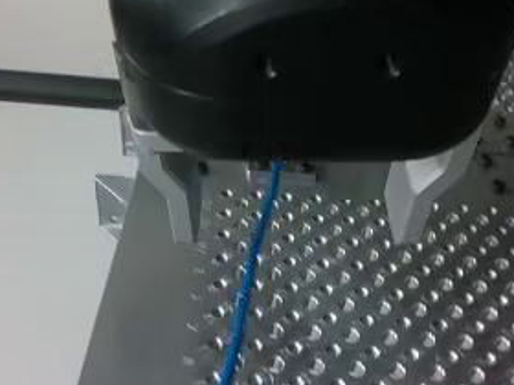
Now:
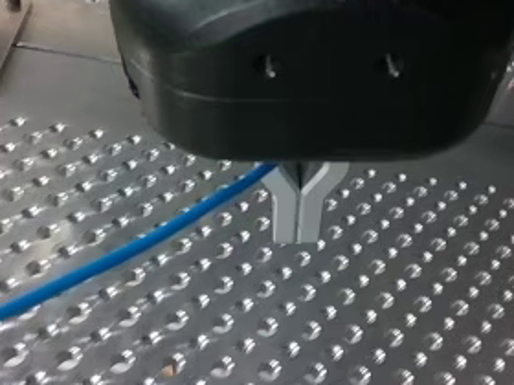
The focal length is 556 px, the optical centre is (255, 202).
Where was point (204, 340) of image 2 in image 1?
out of view
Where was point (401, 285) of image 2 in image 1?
out of view
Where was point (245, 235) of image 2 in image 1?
out of view
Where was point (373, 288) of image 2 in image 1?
out of view
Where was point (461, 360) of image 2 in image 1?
out of view
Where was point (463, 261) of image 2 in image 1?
out of view
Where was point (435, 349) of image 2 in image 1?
out of view
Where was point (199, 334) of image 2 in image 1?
out of view
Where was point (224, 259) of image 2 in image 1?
out of view
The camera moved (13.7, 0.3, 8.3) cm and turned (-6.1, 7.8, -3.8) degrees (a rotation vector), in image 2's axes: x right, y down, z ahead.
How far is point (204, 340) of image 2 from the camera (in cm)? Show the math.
In image 1: out of view, so can't triangulate
Depth ~ 23.5 cm
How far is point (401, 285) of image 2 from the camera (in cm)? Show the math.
In image 1: out of view, so can't triangulate
Depth ~ 28.2 cm
